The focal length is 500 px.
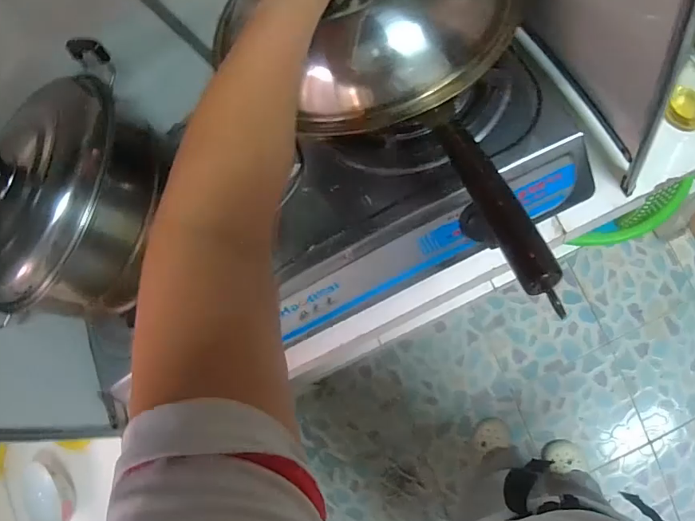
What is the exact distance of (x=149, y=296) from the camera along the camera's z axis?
228 mm

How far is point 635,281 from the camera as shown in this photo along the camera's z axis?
3.854ft

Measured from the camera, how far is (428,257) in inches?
22.12

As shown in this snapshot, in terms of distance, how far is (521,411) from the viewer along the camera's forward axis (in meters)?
1.25

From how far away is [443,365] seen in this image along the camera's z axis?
1.34 m

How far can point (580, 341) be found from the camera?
1.22 meters

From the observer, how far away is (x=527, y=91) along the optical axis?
20.63 inches

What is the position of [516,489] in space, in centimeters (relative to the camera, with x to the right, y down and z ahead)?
(16.7, 22.5, 43.3)

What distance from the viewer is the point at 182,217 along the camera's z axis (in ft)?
0.80

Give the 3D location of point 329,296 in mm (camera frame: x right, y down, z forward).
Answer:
(-21, 43, 587)

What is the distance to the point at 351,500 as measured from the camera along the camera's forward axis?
52.49 inches
